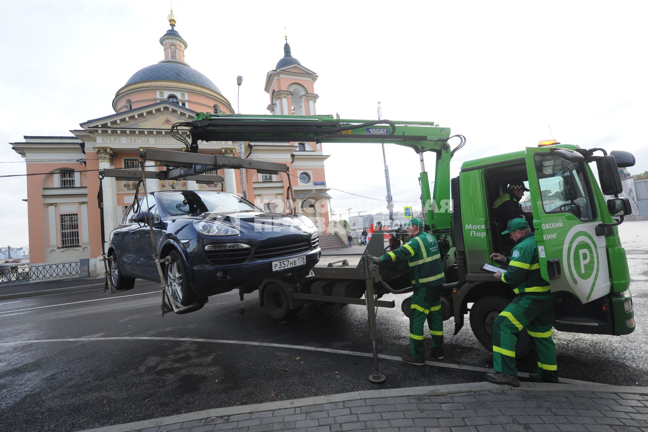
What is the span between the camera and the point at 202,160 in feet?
14.3

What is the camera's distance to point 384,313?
251 inches

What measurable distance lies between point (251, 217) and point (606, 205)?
4090 mm

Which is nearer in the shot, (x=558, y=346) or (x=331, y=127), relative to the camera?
(x=558, y=346)

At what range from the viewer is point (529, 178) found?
3.53 m

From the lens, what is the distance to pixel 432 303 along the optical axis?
156 inches

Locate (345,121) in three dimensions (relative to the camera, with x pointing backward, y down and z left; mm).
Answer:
(-5547, -1619, -372)

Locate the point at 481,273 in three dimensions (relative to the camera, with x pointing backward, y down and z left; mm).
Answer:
(-4027, 719, -1950)

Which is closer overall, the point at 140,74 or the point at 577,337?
the point at 577,337

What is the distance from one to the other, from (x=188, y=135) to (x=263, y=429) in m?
4.14

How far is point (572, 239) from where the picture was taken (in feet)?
11.0

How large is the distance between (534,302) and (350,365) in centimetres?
216

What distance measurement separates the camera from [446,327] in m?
5.29

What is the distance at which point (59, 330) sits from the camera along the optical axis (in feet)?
22.5

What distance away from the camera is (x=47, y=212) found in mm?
23672

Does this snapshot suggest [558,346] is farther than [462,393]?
Yes

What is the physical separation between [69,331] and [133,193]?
709 inches

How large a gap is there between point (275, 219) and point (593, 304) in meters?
3.76

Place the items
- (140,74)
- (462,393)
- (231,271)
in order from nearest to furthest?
(462,393)
(231,271)
(140,74)

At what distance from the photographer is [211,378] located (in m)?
3.86

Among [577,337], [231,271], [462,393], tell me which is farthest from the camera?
[577,337]

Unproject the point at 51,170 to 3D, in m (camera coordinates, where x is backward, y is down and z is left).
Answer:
(-23.95, -3.35, 20.12)

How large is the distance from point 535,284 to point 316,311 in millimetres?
4401
